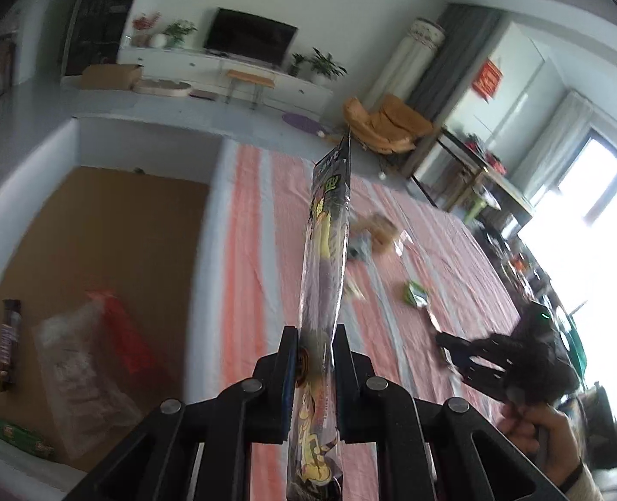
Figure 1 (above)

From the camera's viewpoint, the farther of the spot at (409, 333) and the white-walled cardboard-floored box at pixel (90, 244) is the spot at (409, 333).
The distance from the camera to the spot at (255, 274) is 35.6 centimetres.
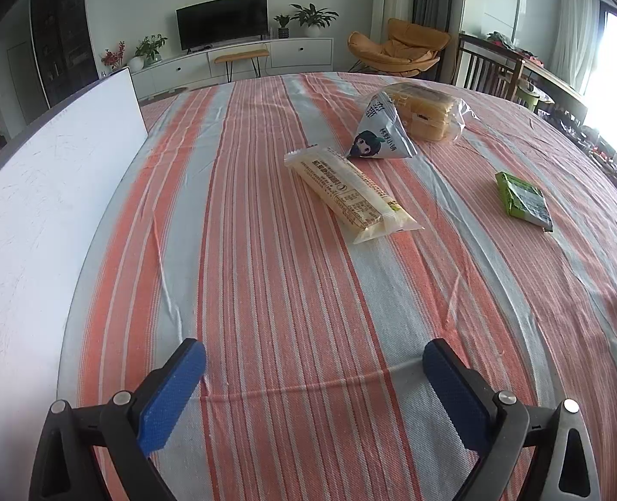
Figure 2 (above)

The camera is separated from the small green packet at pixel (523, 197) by 17.4 centimetres.
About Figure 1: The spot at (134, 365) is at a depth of 19.2 centimetres.
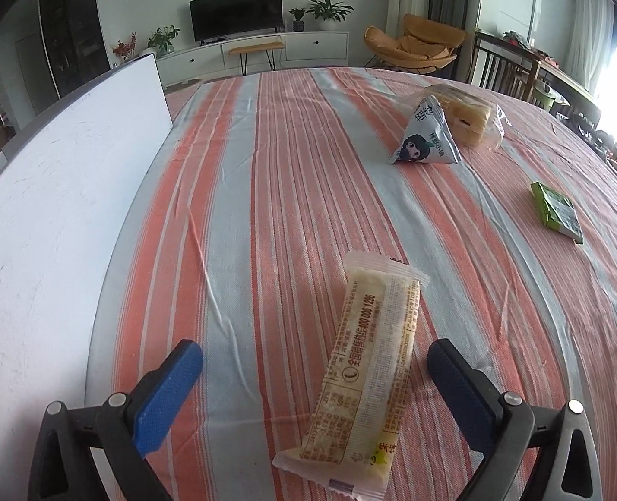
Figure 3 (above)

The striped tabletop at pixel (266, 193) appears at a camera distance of 17.6 centimetres.
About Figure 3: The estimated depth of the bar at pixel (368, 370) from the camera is 9.0 centimetres.
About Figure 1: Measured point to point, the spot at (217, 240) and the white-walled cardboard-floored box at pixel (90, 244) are 18.5 centimetres apart.
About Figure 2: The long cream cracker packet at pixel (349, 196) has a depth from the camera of 15.6 centimetres.
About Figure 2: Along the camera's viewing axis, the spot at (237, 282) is 13.7 centimetres out.
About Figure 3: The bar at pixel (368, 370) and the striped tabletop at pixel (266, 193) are 13.0 centimetres apart.
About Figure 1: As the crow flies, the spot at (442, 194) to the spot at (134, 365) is 253.1 centimetres.
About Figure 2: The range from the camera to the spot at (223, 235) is 15.9 centimetres.
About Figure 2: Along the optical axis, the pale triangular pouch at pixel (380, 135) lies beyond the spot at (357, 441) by 10.6 centimetres.
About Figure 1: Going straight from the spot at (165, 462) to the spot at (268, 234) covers 38.6 centimetres.
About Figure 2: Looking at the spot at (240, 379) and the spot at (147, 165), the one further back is the spot at (147, 165).
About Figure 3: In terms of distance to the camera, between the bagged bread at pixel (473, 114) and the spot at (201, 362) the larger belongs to the bagged bread at pixel (473, 114).
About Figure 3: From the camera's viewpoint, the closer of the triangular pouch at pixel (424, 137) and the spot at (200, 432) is the spot at (200, 432).
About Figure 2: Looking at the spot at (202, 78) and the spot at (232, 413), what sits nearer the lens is the spot at (232, 413).
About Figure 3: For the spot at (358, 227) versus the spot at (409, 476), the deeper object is the spot at (358, 227).
